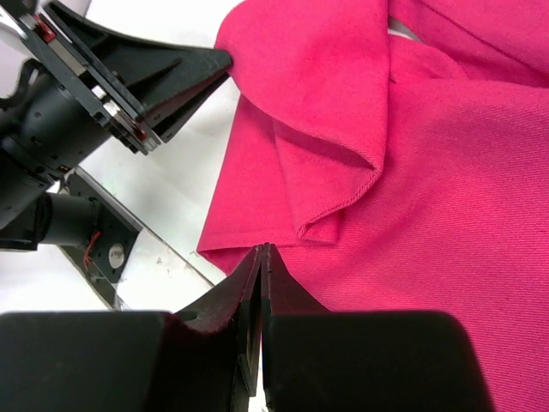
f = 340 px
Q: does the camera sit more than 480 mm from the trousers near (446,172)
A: No.
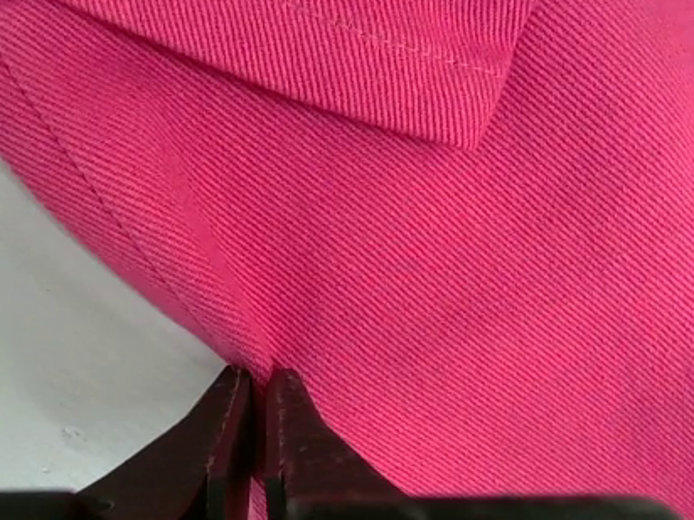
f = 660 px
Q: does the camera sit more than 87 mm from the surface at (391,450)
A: Yes.
